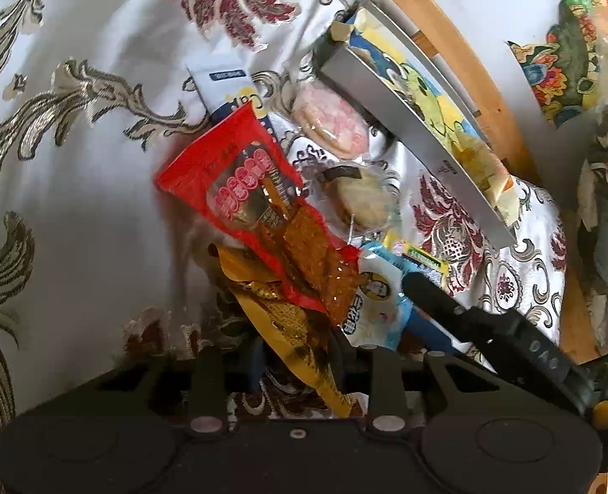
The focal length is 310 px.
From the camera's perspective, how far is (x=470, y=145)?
0.376m

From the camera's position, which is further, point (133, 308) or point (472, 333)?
point (472, 333)

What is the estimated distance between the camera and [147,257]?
0.113 metres

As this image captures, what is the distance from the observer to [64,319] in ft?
0.265

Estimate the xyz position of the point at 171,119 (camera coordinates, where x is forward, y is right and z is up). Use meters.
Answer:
(0.136, -0.065, 0.064)

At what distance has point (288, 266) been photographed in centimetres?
16.1

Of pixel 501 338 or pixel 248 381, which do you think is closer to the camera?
pixel 248 381

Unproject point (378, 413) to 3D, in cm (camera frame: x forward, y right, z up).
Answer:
(6.2, 1.7, -3.7)

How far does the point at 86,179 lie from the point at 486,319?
0.187 meters

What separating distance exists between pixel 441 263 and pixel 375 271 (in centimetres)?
12.5

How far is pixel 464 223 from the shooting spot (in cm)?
33.7

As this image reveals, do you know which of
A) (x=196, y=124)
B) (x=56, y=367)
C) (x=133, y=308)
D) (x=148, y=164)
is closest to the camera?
(x=56, y=367)

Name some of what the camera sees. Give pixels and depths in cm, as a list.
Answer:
- glossy red sachet [253,210]: 15.2 cm
- crinkled yellow foil pouch [290,327]: 14.8 cm

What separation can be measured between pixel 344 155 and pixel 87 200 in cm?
18.7

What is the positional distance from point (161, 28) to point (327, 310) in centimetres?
18.0

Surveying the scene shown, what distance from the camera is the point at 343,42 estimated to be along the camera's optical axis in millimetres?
228

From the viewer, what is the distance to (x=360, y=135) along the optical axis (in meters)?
0.251

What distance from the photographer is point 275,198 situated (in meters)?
0.161
